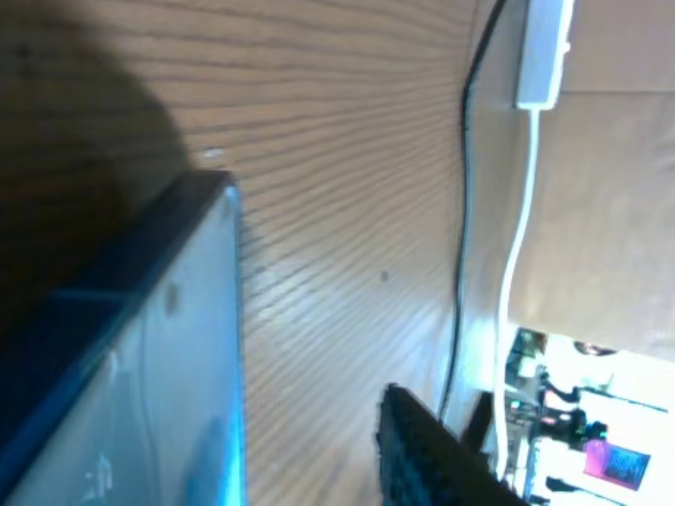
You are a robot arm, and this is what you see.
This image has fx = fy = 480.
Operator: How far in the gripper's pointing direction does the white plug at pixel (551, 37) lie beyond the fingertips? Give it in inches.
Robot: 12.5 in.
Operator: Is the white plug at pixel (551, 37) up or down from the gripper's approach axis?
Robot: Up.
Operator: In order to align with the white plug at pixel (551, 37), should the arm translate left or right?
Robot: Right.
